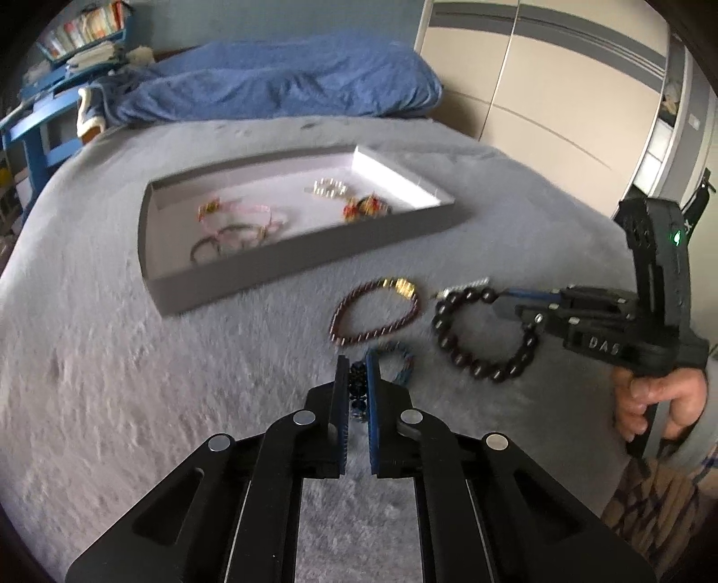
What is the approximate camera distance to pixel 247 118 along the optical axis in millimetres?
711

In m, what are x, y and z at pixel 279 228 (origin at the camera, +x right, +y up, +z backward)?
(-0.074, 0.064, -0.245)

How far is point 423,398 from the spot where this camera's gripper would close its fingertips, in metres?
0.05

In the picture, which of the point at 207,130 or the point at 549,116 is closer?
the point at 207,130

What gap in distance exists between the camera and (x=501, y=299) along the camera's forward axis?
189mm

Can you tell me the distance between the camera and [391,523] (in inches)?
3.80

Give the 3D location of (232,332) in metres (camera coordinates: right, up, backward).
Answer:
(-0.080, -0.023, -0.160)

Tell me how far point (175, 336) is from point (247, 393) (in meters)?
0.07

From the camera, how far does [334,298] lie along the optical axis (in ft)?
0.64

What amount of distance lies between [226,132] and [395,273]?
54.6 cm

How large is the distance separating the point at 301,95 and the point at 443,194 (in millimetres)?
792

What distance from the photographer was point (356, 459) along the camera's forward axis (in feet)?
0.39

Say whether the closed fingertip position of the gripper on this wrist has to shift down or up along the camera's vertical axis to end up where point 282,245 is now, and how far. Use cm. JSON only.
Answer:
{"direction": "up", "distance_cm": 6.9}

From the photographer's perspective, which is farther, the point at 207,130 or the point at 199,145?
the point at 207,130

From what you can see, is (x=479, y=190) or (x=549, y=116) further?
(x=549, y=116)

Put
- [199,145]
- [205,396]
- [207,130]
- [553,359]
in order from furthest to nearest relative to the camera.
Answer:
[207,130], [199,145], [553,359], [205,396]

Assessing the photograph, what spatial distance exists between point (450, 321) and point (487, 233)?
0.18 metres

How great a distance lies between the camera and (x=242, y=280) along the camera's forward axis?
17.6 centimetres

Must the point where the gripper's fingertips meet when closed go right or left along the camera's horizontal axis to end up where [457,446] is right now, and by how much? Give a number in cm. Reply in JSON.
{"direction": "right", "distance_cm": 2.7}

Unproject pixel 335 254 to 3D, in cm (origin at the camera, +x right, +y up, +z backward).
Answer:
(-1.9, 3.3, -21.6)

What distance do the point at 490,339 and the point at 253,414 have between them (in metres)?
0.17

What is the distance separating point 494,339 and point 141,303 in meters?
0.27

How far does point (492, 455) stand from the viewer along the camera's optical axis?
0.06 metres

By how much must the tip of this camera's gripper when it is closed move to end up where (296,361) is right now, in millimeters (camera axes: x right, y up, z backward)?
(-36, -3, -24)

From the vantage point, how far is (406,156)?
0.50m

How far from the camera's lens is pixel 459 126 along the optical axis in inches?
55.44

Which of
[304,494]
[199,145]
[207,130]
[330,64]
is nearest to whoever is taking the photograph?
[304,494]
